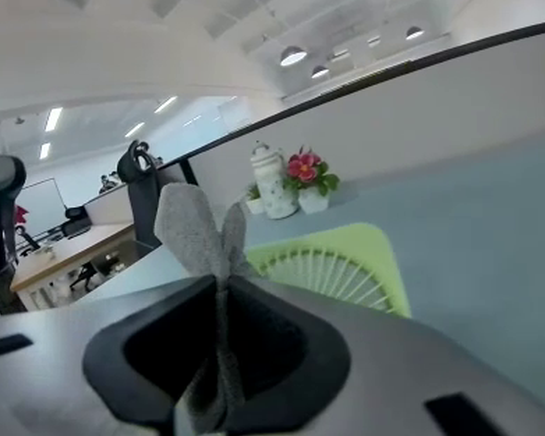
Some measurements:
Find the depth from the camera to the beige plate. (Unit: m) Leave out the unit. Can't see any beige plate.
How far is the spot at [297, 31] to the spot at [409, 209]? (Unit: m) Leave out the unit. 5.95
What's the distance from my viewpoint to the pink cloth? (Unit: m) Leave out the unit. Not visible.
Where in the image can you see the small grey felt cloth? [187, 220]
